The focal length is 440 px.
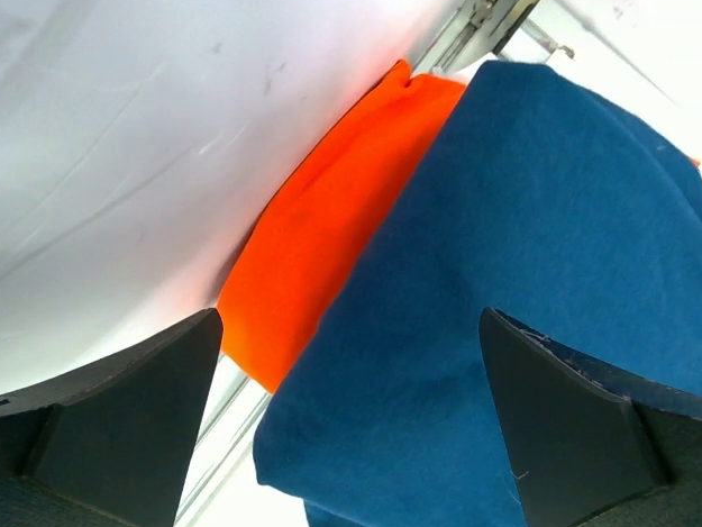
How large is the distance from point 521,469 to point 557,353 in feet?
0.117

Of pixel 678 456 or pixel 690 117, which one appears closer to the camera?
pixel 678 456

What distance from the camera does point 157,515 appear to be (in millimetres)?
102

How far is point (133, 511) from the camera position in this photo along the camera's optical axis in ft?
0.298

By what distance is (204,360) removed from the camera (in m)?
0.133

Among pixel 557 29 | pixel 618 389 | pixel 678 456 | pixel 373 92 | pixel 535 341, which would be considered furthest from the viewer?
pixel 557 29

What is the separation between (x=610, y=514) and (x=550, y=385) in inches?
1.06

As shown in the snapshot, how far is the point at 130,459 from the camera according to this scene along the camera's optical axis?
9.0 cm

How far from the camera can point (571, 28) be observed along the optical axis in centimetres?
28.4

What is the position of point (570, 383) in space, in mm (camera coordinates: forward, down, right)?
(88, 24, 44)

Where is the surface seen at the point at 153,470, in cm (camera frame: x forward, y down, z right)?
(10.0, 4.7, -4.5)

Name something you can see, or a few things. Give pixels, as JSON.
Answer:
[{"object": "navy cloth", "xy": [531, 251]}, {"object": "orange cloth", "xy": [329, 228]}]

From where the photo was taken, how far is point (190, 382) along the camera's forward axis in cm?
12.1

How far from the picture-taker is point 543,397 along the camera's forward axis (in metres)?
0.100

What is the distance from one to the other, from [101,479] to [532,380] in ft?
0.310

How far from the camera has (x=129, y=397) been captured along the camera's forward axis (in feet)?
0.294

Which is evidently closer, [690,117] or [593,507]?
[593,507]

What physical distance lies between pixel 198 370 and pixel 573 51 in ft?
0.975
